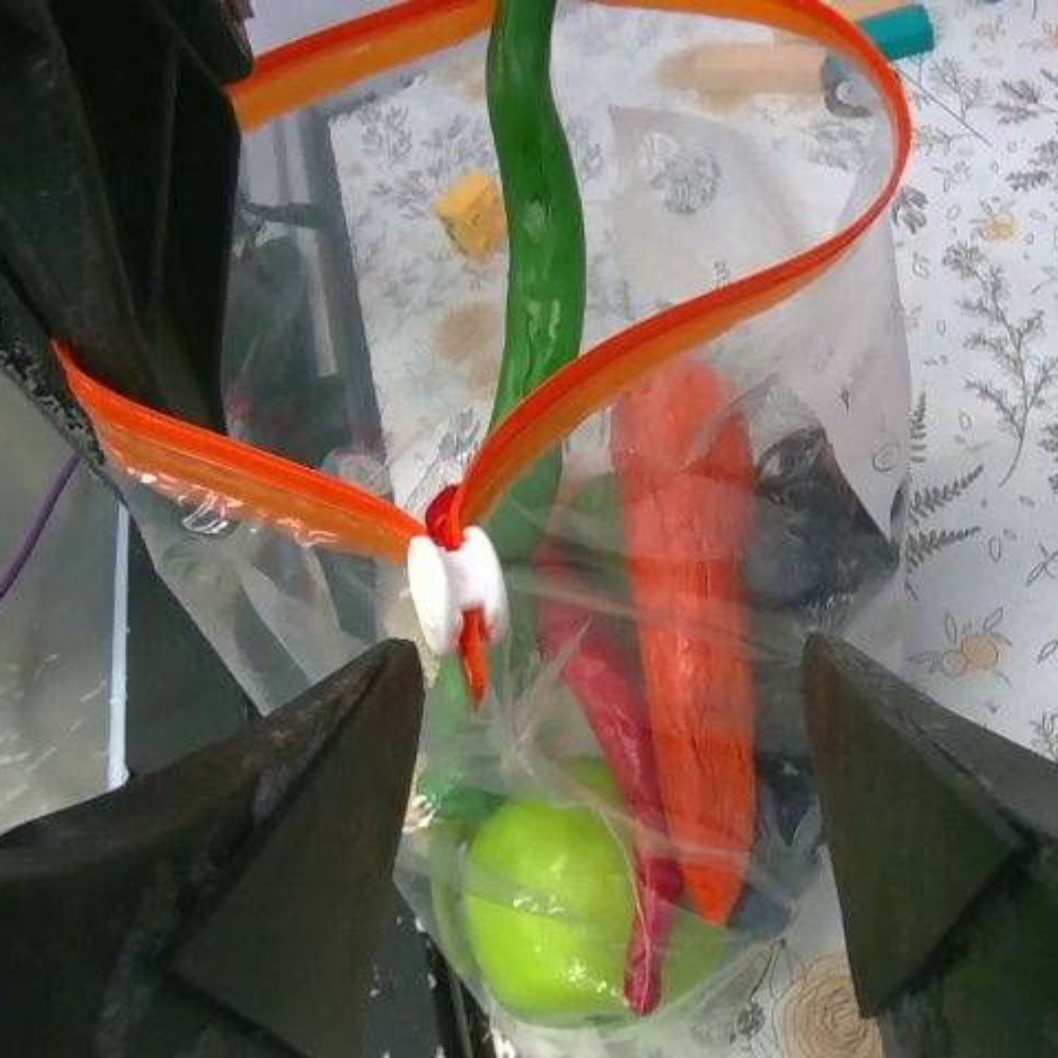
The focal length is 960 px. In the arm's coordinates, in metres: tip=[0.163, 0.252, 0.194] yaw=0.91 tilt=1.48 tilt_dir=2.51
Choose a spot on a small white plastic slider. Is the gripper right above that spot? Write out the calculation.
Small white plastic slider: at (452, 578)
Spot straight below the gripper: (744, 860)
Gap right in the image: about -0.012 m
Gap up in the image: about -0.001 m
Image right, in the arm's axes = (cos(yaw), sin(yaw)) = (cos(0.91), sin(0.91)) = (0.614, 0.790)
Image up, in the arm's axes = (-sin(yaw), cos(yaw)) = (-0.790, 0.614)
Move = gap right * image right + gap up * image up = -0.012 * (0.614, 0.790) + (-0.001) * (-0.790, 0.614) = (-0.007, -0.010) m
New position = tip + move = (0.163, 0.252) + (-0.007, -0.010) = (0.156, 0.242) m
Length of the move = sqrt((-0.007)^2 + (-0.010)^2) = 0.012 m
Lined up (within 0.02 m)? 0.012 < 0.02, so yes
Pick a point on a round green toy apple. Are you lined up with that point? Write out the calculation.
Round green toy apple: at (549, 898)
Spot straight below the gripper: (744, 860)
Gap right in the image: about -0.052 m
Gap up in the image: about -0.005 m
Image right, in the arm's axes = (cos(yaw), sin(yaw)) = (cos(0.91), sin(0.91)) = (0.614, 0.790)
Image up, in the arm's axes = (-sin(yaw), cos(yaw)) = (-0.790, 0.614)
Move = gap right * image right + gap up * image up = -0.052 * (0.614, 0.790) + (-0.005) * (-0.790, 0.614) = (-0.028, -0.044) m
New position = tip + move = (0.163, 0.252) + (-0.028, -0.044) = (0.135, 0.208) m
Length of the move = sqrt((-0.028)^2 + (-0.044)^2) = 0.052 m
Lined up (within 0.02 m)? 0.052 >= 0.02, so no
